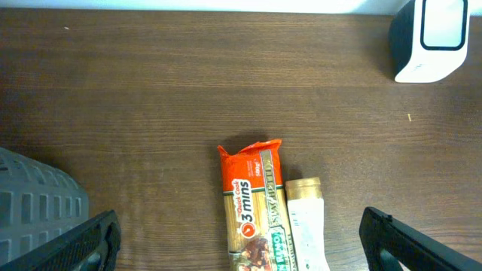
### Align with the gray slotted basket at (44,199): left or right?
left

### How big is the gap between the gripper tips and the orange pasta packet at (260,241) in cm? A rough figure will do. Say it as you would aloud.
twenty-four centimetres

